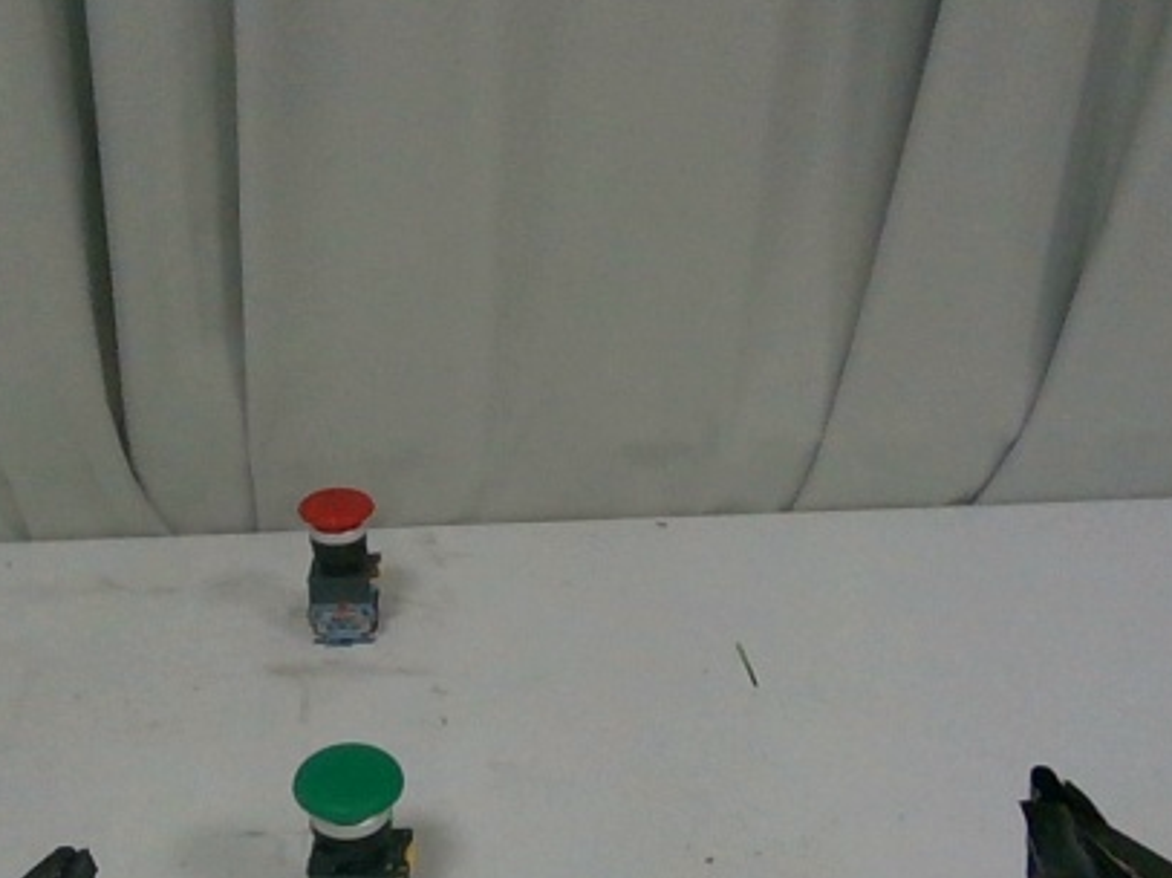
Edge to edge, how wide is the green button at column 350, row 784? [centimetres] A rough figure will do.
4 centimeters
